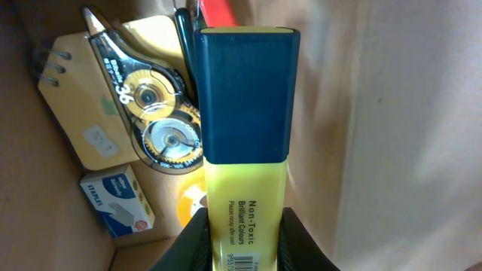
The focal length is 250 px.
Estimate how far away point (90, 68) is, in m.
0.131
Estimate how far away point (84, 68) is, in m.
0.131
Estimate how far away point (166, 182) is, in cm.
18.4
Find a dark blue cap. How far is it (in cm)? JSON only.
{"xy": [246, 60], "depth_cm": 5.7}
